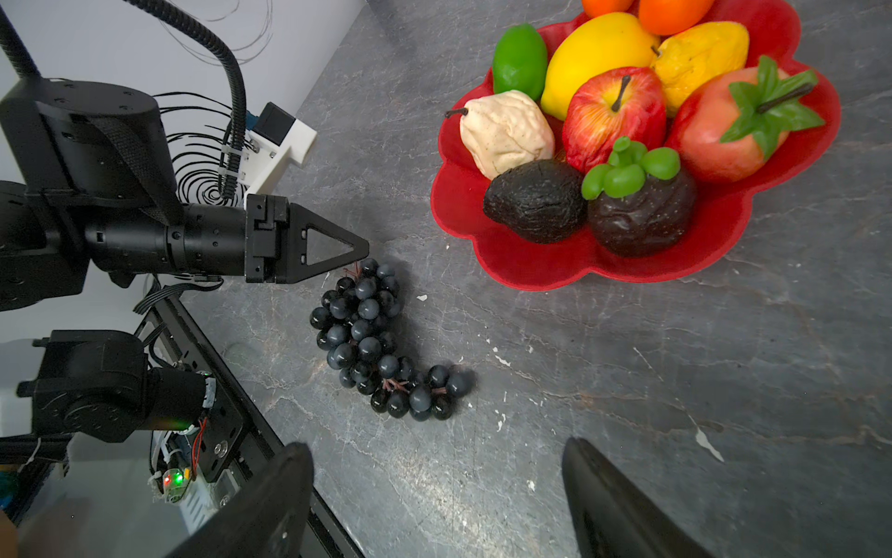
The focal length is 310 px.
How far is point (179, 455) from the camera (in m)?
0.38
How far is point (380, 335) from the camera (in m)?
0.27
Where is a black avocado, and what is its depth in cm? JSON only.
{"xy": [535, 200], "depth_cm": 22.3}
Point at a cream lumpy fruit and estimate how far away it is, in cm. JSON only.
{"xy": [507, 133], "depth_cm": 24.5}
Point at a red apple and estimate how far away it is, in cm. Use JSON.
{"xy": [613, 115], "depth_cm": 20.3}
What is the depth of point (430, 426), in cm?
25.5
